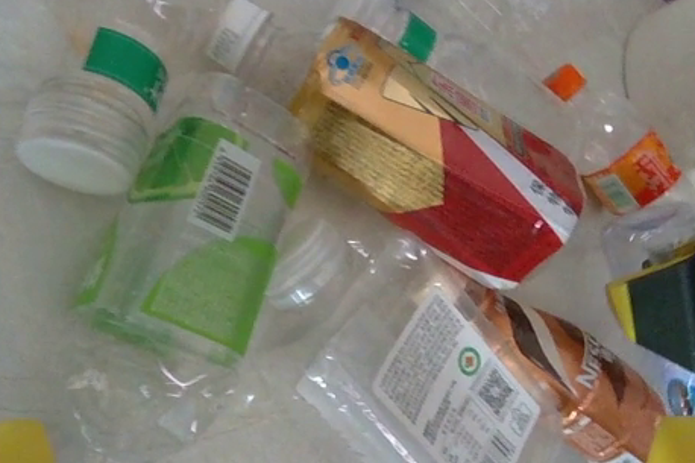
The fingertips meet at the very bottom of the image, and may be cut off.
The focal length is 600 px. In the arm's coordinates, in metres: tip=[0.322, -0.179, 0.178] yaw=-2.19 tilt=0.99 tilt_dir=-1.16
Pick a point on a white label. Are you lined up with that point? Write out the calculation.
White label: pixel (446, 386)
Spot straight below the gripper: (82, 444)
Gap right in the image: about 0.134 m
Gap up in the image: about 0.022 m
Image right, in the arm's axes = (cos(yaw), sin(yaw)) = (cos(-2.19), sin(-2.19)) = (-0.580, -0.814)
Image up, in the arm's axes = (-sin(yaw), cos(yaw)) = (0.814, -0.580)
Move = gap right * image right + gap up * image up = 0.134 * (-0.580, -0.814) + 0.022 * (0.814, -0.580) = (-0.060, -0.122) m
New position = tip + move = (0.322, -0.179) + (-0.060, -0.122) = (0.262, -0.301) m
Length of the move = sqrt((-0.060)^2 + (-0.122)^2) = 0.136 m
Lined up (within 0.02 m)? 0.136 >= 0.02, so no
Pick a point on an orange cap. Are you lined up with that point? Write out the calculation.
Orange cap: pixel (563, 82)
Spot straight below the gripper: (82, 444)
Gap right in the image: about 0.281 m
Gap up in the image: about 0.236 m
Image right, in the arm's axes = (cos(yaw), sin(yaw)) = (cos(-2.19), sin(-2.19)) = (-0.580, -0.814)
Image up, in the arm's axes = (-sin(yaw), cos(yaw)) = (0.814, -0.580)
Move = gap right * image right + gap up * image up = 0.281 * (-0.580, -0.814) + 0.236 * (0.814, -0.580) = (0.029, -0.366) m
New position = tip + move = (0.322, -0.179) + (0.029, -0.366) = (0.351, -0.545) m
Length of the move = sqrt(0.029^2 + (-0.366)^2) = 0.367 m
Lined up (within 0.02 m)? 0.367 >= 0.02, so no
